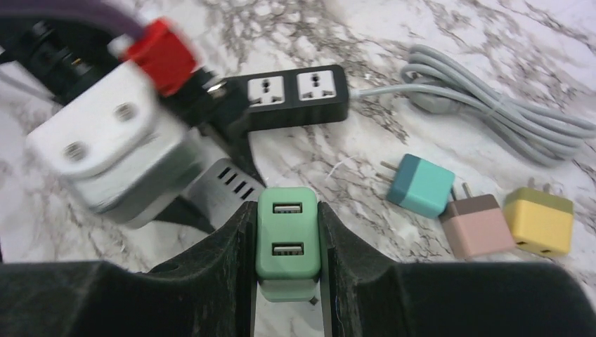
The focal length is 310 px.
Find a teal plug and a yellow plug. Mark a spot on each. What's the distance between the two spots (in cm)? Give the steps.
Teal plug: pixel (421, 182), depth ≈ 25.4 cm
Yellow plug: pixel (537, 210), depth ≈ 23.8 cm
Difference across the image ≈ 8.9 cm
Depth difference = 25.4 − 23.8 = 1.6 cm
Total distance = √(difference across the image² + depth difference²) = √(8.9² + 1.6²) = 9.0 cm
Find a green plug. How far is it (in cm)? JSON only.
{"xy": [288, 249], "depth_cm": 11.9}
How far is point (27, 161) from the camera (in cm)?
31.9
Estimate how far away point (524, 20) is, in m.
0.361
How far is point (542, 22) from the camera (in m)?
0.358
